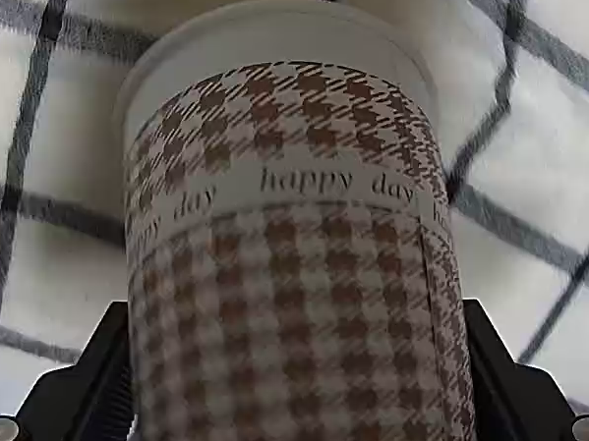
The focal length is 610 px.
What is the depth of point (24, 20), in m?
0.137
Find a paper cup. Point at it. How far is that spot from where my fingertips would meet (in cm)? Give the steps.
Where the fingertips would meet: at (296, 326), depth ≈ 12.9 cm
Paper cup: at (297, 315), depth ≈ 7.9 cm
Ahead = object depth - fingertip depth = 7.9 - 12.9 = -5.0 cm
Right of the fingertips ≈ 0.0 cm
Down from the fingertips ≈ -1.6 cm
Distance = sqrt(ahead^2 + right^2 + down^2) = sqrt((-5.0)^2 + 0.0^2 + (-1.6)^2) = 5.2 cm
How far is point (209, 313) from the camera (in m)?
0.082
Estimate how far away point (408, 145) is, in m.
0.101
